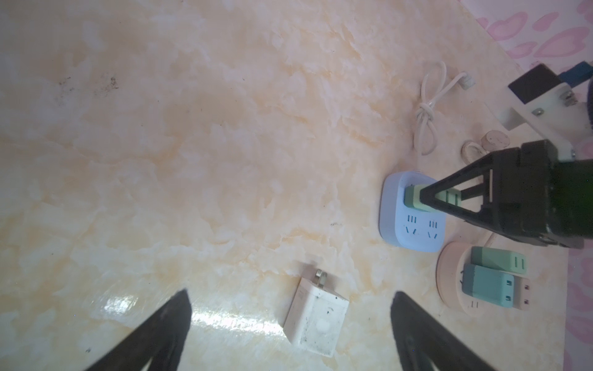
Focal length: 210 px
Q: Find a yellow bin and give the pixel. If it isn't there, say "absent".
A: absent
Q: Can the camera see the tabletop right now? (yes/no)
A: Yes
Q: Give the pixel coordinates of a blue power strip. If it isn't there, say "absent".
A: <414, 234>
